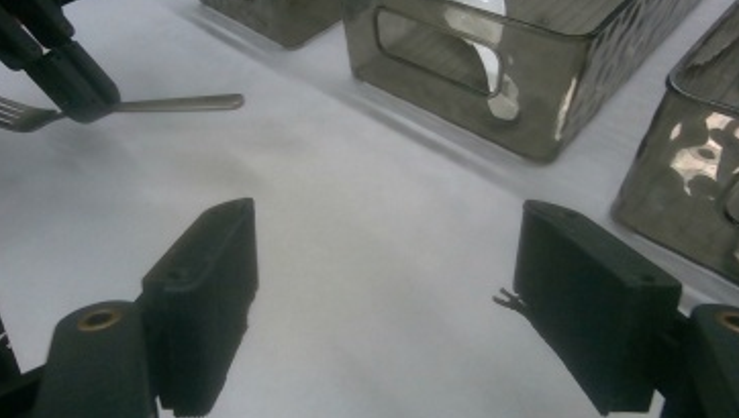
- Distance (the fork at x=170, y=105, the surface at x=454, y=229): 217 millimetres.
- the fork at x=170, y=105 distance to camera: 305 millimetres.
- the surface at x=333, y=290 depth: 208 millimetres.
